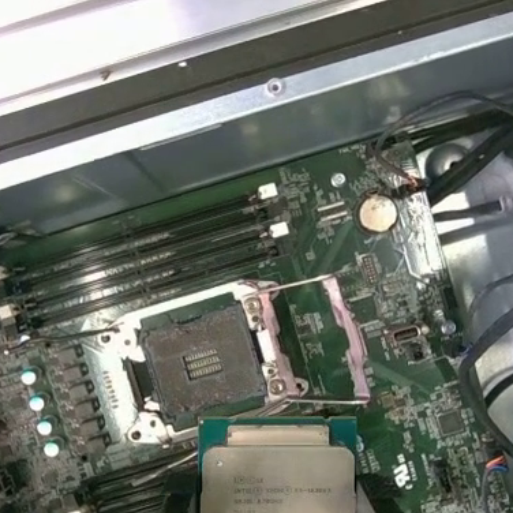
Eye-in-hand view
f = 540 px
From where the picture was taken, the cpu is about six inches away.
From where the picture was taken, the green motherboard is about twelve inches away.
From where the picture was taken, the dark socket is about twelve inches away.
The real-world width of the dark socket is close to two inches.
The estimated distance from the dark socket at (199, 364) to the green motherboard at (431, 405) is five inches.
